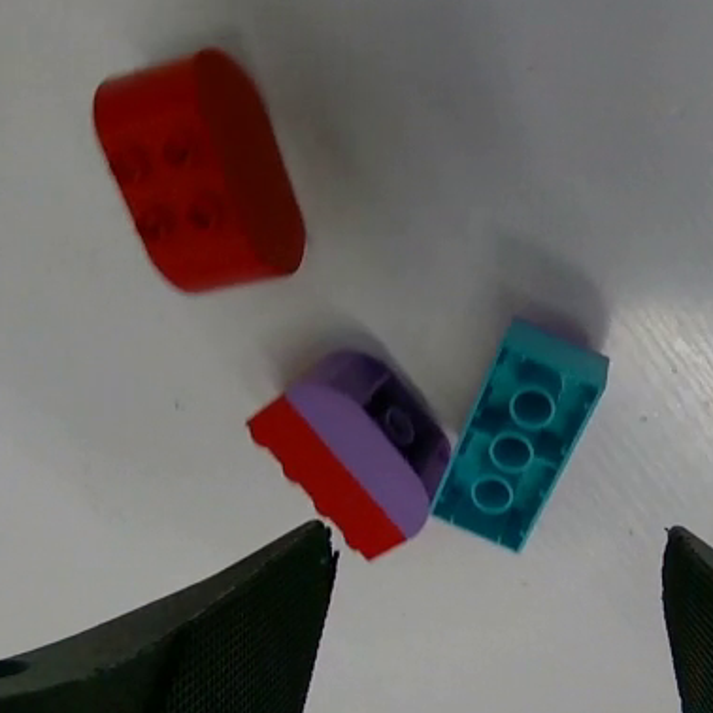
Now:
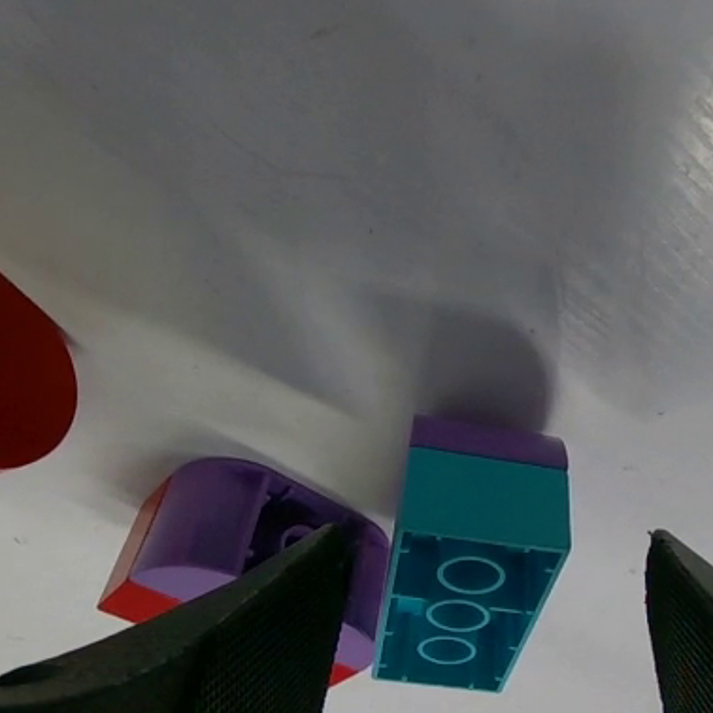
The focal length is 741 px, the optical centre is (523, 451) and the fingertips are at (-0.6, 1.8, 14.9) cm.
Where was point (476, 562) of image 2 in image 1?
[534, 399]
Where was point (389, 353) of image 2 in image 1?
[499, 280]
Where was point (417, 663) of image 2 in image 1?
[466, 505]
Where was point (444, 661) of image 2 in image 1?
[486, 507]
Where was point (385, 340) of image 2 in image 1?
[498, 270]
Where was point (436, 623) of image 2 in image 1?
[493, 459]
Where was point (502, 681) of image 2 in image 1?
[525, 537]
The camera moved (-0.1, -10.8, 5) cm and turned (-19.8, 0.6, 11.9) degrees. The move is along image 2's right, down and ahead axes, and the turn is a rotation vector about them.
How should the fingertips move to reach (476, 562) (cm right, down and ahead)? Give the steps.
Same point in image 1: (534, 399)
Lens distortion: small
With the camera's turn undone = (534, 399) rotated by (19.8, -0.6, -11.9) degrees = (487, 126)
Shift in y = 126 - 562 = -436 px
Pixels from centre = 126 - 451 = -325 px
Depth = (focal length * move down - pixels from centre * move ahead) / shift = (741 * (-10.8) - (-325) * 5) / (-436) = (-8002.8 - (-1625)) / (-436) = -6377.8 / (-436) = 14.6 cm
Right of the camera = (x - centre x) * depth / focal length = (476 - 523) * 14.6 / 741 = -0.9 cm
Down from the camera = (y - centre y) * depth / focal length = (562 - 451) * 14.6 / 741 = 2.2 cm
Offset = (right, down, depth) - fingertips = (-0.9, 2.2, 14.6) - (-0.6, 1.8, 14.9) = (-0.3, 0.4, -0.3) cm
Between the fingers? yes
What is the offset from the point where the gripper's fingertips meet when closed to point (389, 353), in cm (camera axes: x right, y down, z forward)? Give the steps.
Same point in image 1: (499, 280)
Lens distortion: small
With the camera's turn undone = (499, 280) rotated by (19.8, -0.6, -11.9) degrees = (417, -13)
Shift in y = -13 - 353 = -366 px
Pixels from centre = -13 - 451 = -464 px
Depth = (focal length * move down - pixels from centre * move ahead) / shift = (741 * (-10.8) - (-464) * 5) / (-366) = (-8002.8 - (-2320)) / (-366) = -5682.8 / (-366) = 15.5 cm
Right of the camera = (x - centre x) * depth / focal length = (389 - 523) * 15.5 / 741 = -2.8 cm
Down from the camera = (y - centre y) * depth / focal length = (353 - 451) * 15.5 / 741 = -2.0 cm
Offset = (right, down, depth) - fingertips = (-2.8, -2.0, 15.5) - (-0.6, 1.8, 14.9) = (-2.2, -3.8, 0.6) cm
Between the fingers? no
